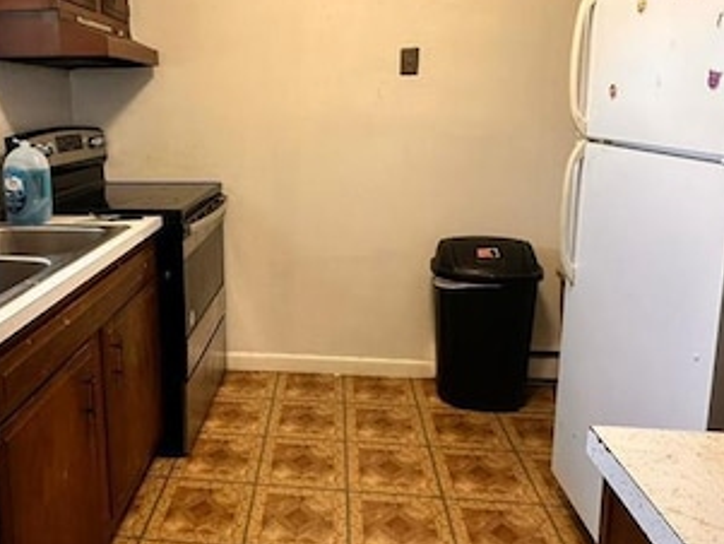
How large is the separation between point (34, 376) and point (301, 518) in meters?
1.10

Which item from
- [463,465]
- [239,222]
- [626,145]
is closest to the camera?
[626,145]

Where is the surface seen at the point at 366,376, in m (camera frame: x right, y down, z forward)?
(-0.01, 0.47, 3.12)

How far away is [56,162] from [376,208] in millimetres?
1403

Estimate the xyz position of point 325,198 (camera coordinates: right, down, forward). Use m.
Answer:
(-0.19, -0.35, 2.89)

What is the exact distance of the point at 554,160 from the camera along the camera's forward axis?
2.88 m

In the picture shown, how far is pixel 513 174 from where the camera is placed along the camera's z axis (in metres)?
2.89

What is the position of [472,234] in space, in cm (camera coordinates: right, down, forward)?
(46, -19, 296)

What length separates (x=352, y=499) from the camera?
2202 millimetres

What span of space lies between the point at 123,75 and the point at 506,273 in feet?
6.12

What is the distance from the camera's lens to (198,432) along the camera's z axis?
249 centimetres

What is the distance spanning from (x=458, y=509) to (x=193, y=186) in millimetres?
1585

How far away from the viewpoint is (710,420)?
60.5 inches

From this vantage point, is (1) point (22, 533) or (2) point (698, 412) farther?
(2) point (698, 412)

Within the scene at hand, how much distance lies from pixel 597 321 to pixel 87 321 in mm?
1407

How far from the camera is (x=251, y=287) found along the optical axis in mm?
3004

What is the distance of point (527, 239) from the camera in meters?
2.99

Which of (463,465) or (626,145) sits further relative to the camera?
(463,465)

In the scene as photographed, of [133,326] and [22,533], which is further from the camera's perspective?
[133,326]

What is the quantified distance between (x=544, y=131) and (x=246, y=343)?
1.65 metres

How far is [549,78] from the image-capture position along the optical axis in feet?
9.12

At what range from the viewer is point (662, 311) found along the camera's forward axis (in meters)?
1.67

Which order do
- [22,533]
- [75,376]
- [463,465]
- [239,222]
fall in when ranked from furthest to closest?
[239,222] > [463,465] > [75,376] > [22,533]
